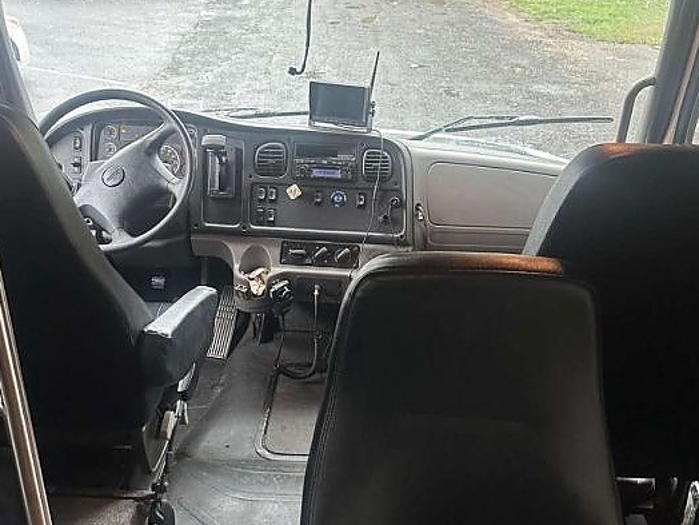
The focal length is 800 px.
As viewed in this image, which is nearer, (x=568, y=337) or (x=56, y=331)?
(x=568, y=337)

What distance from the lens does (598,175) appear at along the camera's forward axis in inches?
50.3

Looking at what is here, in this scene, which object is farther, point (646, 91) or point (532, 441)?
point (646, 91)

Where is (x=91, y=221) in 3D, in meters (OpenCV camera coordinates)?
(-0.70, -0.11, 2.18)

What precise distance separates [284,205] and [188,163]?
0.39 metres

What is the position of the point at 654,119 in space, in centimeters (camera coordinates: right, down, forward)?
(82, -38, 212)

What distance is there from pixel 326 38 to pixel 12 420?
1556mm

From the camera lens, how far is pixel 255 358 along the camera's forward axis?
2.58 m

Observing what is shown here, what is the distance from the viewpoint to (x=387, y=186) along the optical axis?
7.84ft

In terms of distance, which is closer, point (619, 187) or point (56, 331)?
point (619, 187)

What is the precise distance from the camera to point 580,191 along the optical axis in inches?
50.9

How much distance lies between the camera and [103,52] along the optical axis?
237 cm

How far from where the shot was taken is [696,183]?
1.30 meters

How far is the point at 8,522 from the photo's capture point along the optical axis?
1.30 meters

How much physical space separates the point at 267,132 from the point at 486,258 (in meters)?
1.47

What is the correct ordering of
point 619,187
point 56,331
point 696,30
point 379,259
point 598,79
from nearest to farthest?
point 379,259, point 619,187, point 56,331, point 696,30, point 598,79

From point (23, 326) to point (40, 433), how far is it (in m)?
0.32

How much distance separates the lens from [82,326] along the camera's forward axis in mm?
1552

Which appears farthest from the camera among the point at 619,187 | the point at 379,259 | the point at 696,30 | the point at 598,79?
the point at 598,79

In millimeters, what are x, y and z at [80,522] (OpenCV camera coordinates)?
(-594, 575, 1773)

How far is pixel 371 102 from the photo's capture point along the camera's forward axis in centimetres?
235

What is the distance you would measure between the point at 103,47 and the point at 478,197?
1.19 metres

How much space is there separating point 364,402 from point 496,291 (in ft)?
0.74
